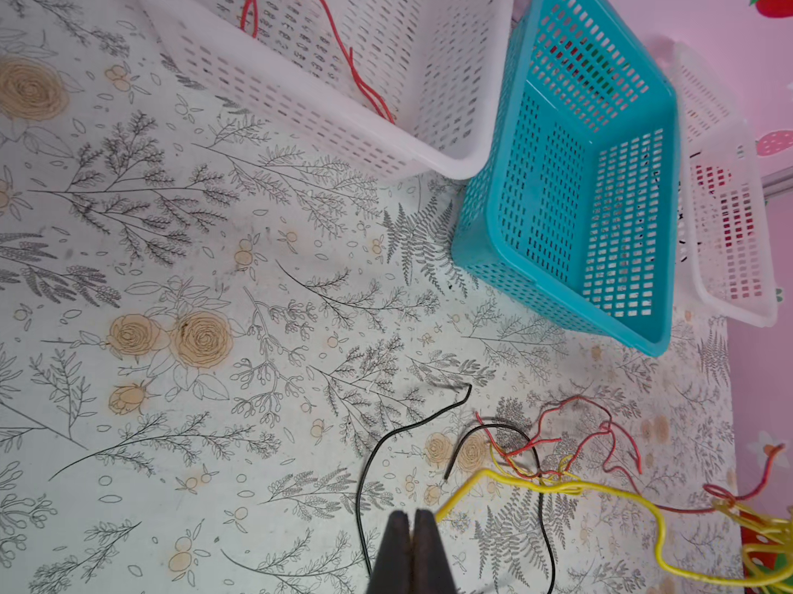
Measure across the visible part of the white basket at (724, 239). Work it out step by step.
True size ≈ 35.9 cm
Edge pixels: (702, 60), (729, 317)
Apparent size = √((729 − 702)² + (317 − 60)²) = 258 px
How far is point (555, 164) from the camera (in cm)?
49.8
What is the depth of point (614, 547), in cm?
46.2
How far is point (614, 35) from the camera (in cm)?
43.4
